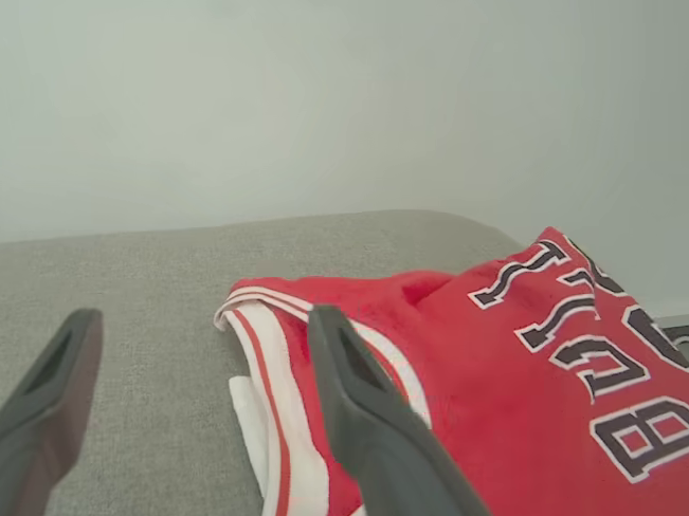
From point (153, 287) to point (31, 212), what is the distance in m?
0.275

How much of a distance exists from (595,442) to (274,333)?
124 mm

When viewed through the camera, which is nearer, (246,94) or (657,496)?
(657,496)

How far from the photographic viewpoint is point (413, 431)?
78 mm

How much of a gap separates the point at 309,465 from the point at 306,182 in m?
0.414

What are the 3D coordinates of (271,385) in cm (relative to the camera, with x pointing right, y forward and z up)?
(-2.9, 20.3, -5.0)

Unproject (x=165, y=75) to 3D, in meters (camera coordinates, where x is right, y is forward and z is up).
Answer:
(-0.163, 0.459, 0.170)

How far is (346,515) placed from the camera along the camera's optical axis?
6.46 inches

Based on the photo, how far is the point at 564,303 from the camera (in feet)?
0.798

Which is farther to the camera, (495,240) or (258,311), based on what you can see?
(495,240)

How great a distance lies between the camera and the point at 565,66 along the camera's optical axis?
58.9cm

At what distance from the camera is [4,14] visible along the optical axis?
0.388m

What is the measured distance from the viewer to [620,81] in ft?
2.031

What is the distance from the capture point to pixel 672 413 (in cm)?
23.7

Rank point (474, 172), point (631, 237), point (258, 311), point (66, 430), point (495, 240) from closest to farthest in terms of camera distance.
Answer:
point (66, 430), point (258, 311), point (495, 240), point (474, 172), point (631, 237)

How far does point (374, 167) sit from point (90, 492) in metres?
0.455

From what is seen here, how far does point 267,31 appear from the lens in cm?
47.3

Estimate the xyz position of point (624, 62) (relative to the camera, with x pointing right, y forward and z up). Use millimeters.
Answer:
(283, 610, 201)

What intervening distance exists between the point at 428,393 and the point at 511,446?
0.032 metres

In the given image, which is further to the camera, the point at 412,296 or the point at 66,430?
the point at 412,296

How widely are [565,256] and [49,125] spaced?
0.429m

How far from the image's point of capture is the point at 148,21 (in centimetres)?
43.3

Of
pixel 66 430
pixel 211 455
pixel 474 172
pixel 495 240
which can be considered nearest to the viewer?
pixel 66 430
